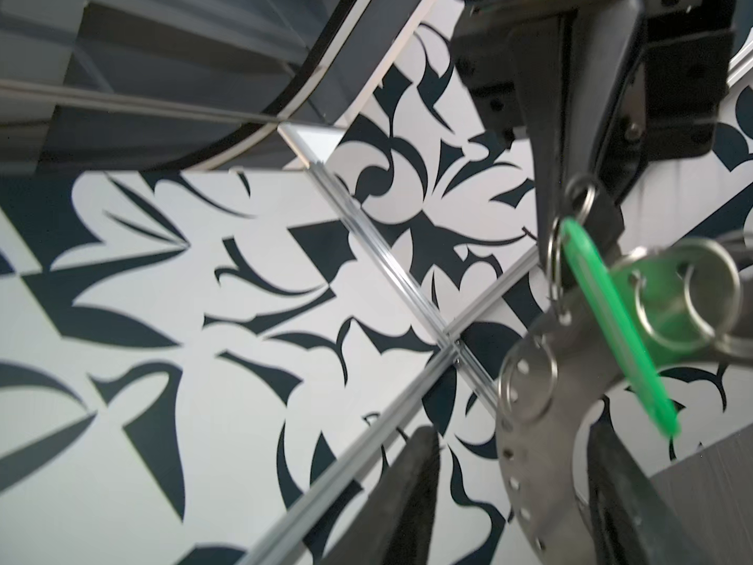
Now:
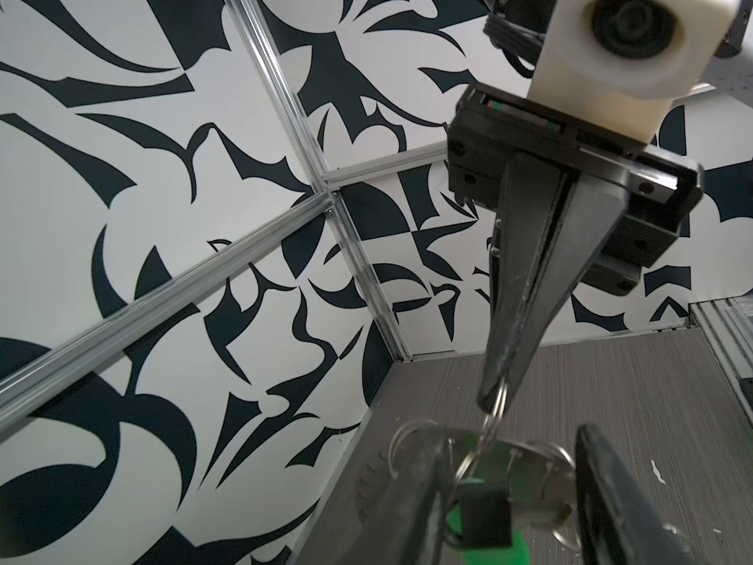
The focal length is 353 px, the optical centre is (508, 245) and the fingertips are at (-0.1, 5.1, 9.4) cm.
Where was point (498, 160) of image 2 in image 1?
[501, 55]
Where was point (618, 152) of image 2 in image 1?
out of view
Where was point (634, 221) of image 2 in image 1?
[674, 44]
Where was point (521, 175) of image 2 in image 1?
[522, 48]
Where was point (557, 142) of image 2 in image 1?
out of view
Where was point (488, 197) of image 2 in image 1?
[516, 114]
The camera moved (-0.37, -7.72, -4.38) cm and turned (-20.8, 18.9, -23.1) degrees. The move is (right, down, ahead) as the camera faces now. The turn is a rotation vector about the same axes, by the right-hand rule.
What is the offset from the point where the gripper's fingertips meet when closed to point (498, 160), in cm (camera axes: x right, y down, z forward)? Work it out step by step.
In image 1: (501, 55)
Lens distortion: small
With the camera's turn undone = (501, 55) rotated by (20.8, -18.9, 23.1) degrees = (498, -177)
Shift in y = -177 − 160 = -337 px
Pixels from centre = -177 − 245 = -422 px
Depth = (focal length × move down − pixels from centre × move ahead) / shift = (353 × (-7.72) − (-422) × (-4.38)) / (-337) = (-2725.16 − 1848.36) / (-337) = -4573.52 / (-337) = 13.6 cm
Right of the camera ≈ -0.4 cm
Down from the camera ≈ -3.0 cm
From the fingertips = (right, down, depth) − fingertips = (-0.4, -3.0, 13.6) − (-0.1, 5.1, 9.4) = (-0.3, -8.1, 4.2) cm
Between the fingers? no
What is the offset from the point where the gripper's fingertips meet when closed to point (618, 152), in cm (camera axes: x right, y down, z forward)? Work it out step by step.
In image 1: out of view, so can't triangulate
Estimated depth ≈ 14.0 cm
Right of the camera ≈ 4.3 cm
Down from the camera ≈ -3.4 cm
From the fingertips = (right, down, depth) − fingertips = (4.3, -3.4, 14.0) − (-0.1, 5.1, 9.4) = (4.4, -8.5, 4.6) cm
Between the fingers? no
